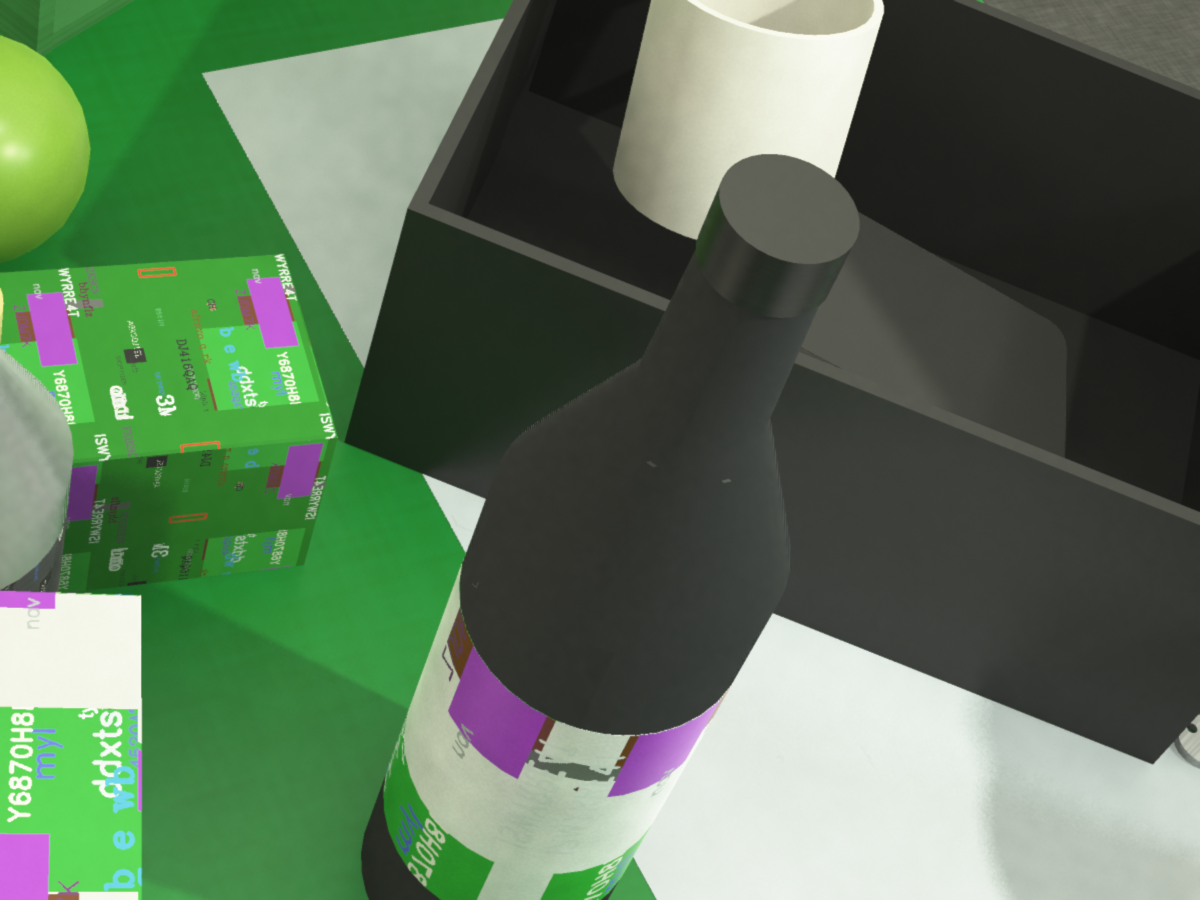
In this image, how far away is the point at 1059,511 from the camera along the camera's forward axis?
0.696 m

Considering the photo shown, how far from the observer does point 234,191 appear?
0.828 meters

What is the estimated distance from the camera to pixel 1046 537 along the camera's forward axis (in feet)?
2.319

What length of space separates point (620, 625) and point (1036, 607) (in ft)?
0.834

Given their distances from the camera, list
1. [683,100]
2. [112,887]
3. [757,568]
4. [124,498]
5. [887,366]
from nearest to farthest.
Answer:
[112,887], [757,568], [124,498], [683,100], [887,366]

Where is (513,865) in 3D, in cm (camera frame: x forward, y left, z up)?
(60.8, 2.3, -11.2)

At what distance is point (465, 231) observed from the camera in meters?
0.680

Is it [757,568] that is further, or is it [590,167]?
[590,167]

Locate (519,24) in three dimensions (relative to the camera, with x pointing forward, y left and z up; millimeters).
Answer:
(746, 27, 141)

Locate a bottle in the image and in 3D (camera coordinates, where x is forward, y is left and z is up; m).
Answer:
(615, 578), at (0.514, -0.004, -0.029)

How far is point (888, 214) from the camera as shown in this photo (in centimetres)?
88.8

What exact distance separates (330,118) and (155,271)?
178mm

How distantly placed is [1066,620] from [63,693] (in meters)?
0.356

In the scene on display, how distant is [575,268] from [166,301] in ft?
0.420

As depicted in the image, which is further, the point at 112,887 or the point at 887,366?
the point at 887,366

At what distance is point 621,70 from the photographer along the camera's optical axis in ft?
2.864

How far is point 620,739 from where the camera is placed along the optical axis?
55.4 centimetres

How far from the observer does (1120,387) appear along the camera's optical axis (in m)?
0.878
